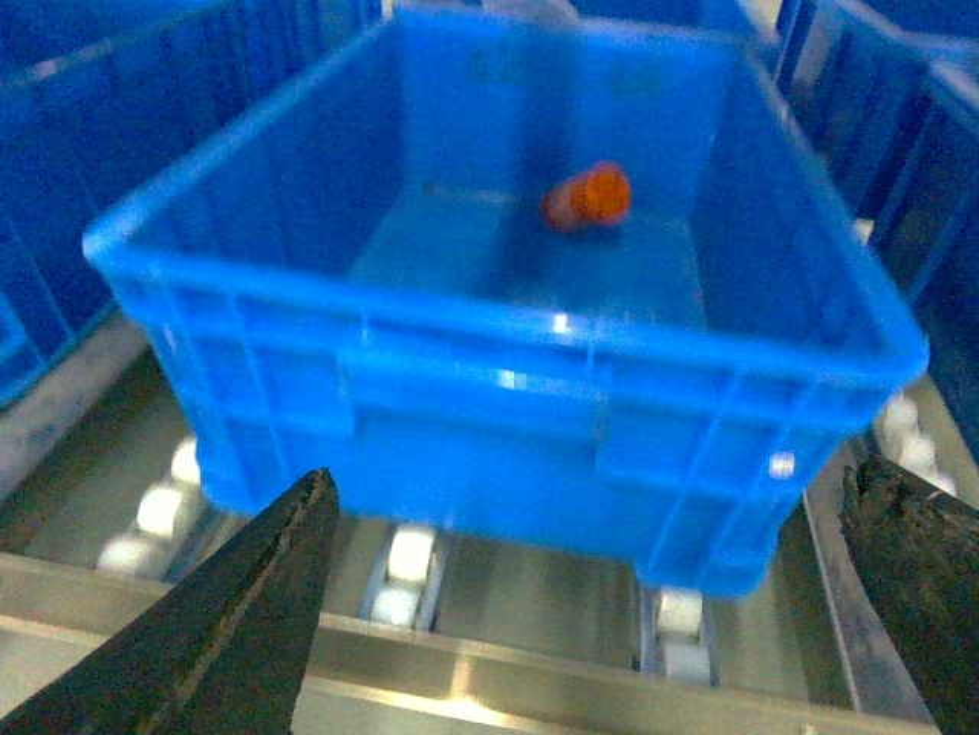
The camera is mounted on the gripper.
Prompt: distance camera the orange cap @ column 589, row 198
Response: Maybe 53.3 centimetres.

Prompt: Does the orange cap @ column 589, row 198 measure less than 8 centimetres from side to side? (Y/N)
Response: Y

